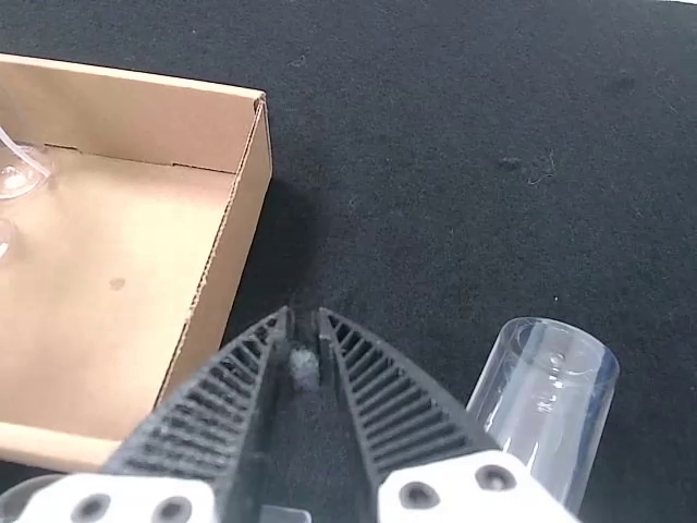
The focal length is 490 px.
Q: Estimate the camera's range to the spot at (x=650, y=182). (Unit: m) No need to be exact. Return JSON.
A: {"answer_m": 0.26}
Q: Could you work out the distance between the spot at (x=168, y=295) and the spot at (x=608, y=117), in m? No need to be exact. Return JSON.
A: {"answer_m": 0.26}
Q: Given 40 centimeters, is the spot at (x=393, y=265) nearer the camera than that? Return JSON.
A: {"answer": true}
